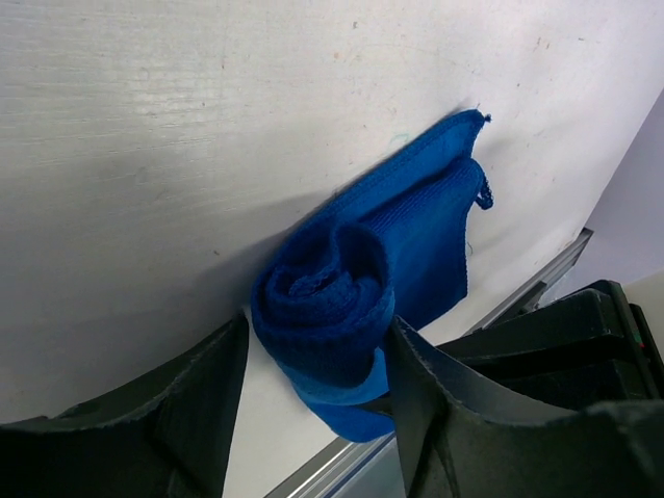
At what distance from the camera does the surface at (3,309) appear? Answer in a sentence.
By my estimate, the surface at (3,309) is 8.9 cm from the camera.
Has the surface at (60,249) got more than 20 cm of space between it and the camera? True or false?
false
the depth at the surface at (455,440)? Answer in a sentence.
The camera is separated from the surface at (455,440) by 6.6 cm.
Work out how far the surface at (567,37) is from the camera's viewpoint. Answer in a sentence.
The distance from the camera to the surface at (567,37) is 22.6 cm.
Which object, the surface at (556,120) or the surface at (635,354), has more distance to the camera? Answer in a sentence.
Between the surface at (556,120) and the surface at (635,354), the object deeper in the scene is the surface at (556,120).
Find the real distance, not the image one, between the surface at (635,354) and the surface at (60,249). Answer in a sentence.
The real-world distance between the surface at (635,354) and the surface at (60,249) is approximately 19.0 cm.
